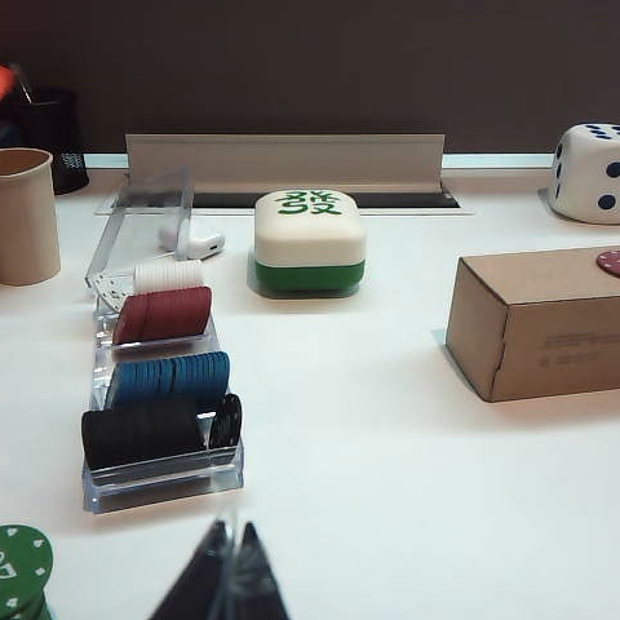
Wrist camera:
Question: How far ahead, along the approach direction, is the paper cup at [7, 187] from the gripper fingers? In millimeters, please.
Answer: 354 millimeters

Question: How far should the hand move laterally to line up with the box at [543, 323]? In millimeters, please.
Answer: Right by 149 millimeters

Question: The box at [543, 323] — how far ahead of the fingertips along the approach axis? In millimeters, please.
Answer: 222 millimeters

Question: Where does the paper cup at [7, 187] sit laterally compared with the fingertips? In millimeters, please.
Answer: Left by 200 millimeters

